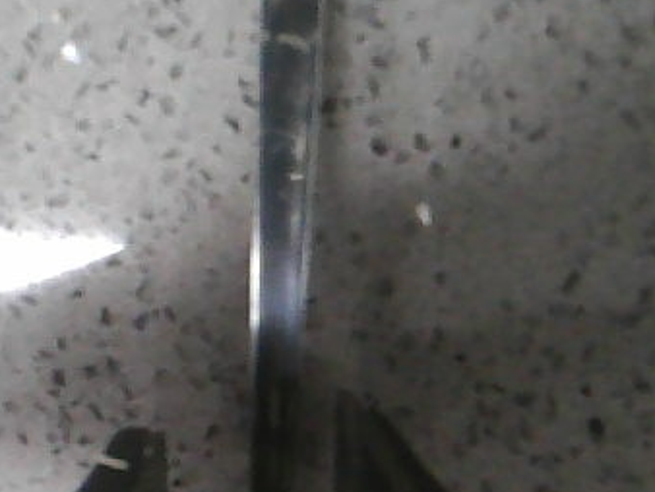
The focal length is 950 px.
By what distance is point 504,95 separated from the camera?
123 mm

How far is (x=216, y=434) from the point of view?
131mm

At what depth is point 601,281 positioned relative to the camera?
0.422 feet

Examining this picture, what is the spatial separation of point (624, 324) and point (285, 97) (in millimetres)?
54

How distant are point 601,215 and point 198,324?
0.054 m

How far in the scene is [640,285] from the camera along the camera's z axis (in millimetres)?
129

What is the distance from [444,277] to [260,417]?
31 millimetres

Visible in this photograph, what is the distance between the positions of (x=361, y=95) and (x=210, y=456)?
5.3cm

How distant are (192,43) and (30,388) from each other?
0.170 feet

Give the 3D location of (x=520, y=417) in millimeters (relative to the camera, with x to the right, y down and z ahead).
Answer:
(26, 23, 132)

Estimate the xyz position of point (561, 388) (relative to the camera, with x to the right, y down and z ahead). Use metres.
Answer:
(0.031, 0.019, 0.131)

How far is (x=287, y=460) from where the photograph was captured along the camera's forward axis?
13.1 cm

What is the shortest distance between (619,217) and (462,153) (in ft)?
0.071

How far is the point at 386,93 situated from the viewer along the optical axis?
0.401 ft

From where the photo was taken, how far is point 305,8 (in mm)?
119

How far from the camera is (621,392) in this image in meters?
0.132

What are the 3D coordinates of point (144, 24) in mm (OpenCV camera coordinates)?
(-23, -28, 119)

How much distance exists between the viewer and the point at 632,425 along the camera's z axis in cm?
13.3
